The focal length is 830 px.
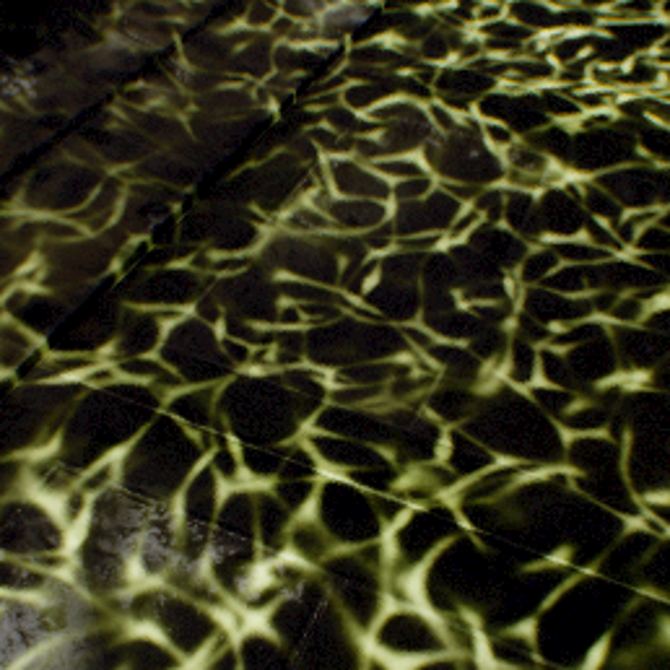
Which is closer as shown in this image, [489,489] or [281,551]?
[281,551]

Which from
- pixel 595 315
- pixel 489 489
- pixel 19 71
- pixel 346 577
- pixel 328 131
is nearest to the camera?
pixel 346 577

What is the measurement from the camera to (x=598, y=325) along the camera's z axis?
6544 mm

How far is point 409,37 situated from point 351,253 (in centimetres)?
375

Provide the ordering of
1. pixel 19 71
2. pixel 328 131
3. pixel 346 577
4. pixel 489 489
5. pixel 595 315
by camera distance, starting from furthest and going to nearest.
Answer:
pixel 328 131 > pixel 19 71 > pixel 595 315 > pixel 489 489 > pixel 346 577

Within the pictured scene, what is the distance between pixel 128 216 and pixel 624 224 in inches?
166

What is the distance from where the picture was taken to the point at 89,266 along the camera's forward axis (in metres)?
6.33

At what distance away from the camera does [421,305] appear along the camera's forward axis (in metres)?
6.63

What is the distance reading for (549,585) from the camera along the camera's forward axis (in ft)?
14.9

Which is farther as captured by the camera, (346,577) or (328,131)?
(328,131)

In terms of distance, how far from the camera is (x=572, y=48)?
10137 mm

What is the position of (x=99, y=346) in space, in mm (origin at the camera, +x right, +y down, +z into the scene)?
(-1661, 115, 5845)

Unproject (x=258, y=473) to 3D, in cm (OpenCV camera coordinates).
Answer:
(-48, 88, 505)

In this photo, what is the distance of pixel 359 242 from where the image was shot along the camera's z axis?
7.20 m

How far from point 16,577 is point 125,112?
15.1 ft

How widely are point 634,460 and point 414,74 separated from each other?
5.12 m

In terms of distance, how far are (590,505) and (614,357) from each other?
1583 mm

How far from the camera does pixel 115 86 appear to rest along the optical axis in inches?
309

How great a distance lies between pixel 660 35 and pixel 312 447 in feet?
25.3

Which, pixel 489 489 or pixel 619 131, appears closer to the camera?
pixel 489 489

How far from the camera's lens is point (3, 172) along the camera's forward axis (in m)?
6.73

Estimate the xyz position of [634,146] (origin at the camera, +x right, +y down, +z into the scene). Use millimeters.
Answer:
(2753, -1656, 8201)

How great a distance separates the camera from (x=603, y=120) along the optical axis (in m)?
8.54
